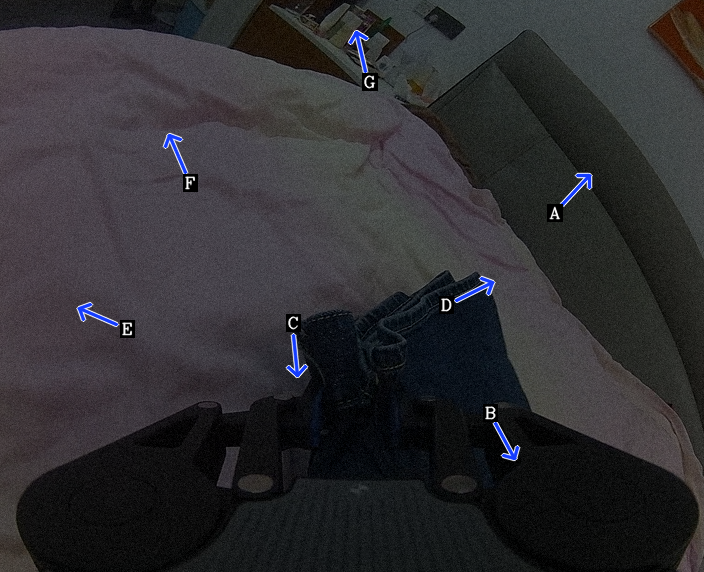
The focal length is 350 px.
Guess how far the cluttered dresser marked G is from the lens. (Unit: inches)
39.8
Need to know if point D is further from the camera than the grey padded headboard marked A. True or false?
false
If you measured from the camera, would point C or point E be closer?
point E
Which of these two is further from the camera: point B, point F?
point F
